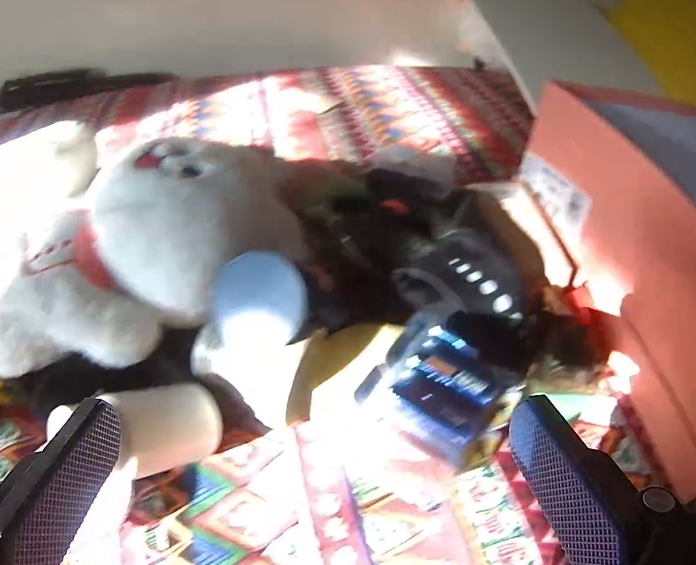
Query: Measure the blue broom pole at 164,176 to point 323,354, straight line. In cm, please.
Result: I can't spot any blue broom pole.
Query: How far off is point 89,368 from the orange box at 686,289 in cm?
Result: Around 32.5 centimeters, point to point.
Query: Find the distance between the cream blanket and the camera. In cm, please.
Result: I'd need a view that shows the cream blanket, and this one doesn't.
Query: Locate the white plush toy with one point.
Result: 115,264
